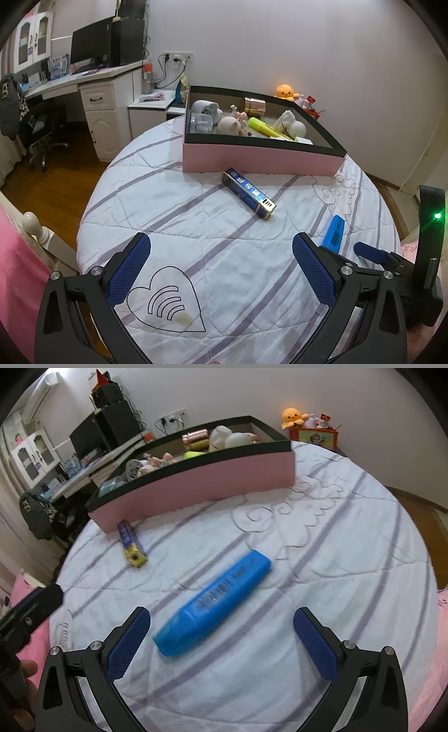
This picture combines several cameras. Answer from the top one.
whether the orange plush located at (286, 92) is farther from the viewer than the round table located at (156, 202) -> Yep.
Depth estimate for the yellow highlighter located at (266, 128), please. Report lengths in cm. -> Roughly 32.7 cm.
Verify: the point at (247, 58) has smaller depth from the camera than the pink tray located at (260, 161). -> Nope.
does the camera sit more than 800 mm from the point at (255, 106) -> Nope.
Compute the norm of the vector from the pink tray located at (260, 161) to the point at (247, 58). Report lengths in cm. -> Roughly 124.6 cm.
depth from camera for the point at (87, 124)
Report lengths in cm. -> Roughly 146.1 cm.
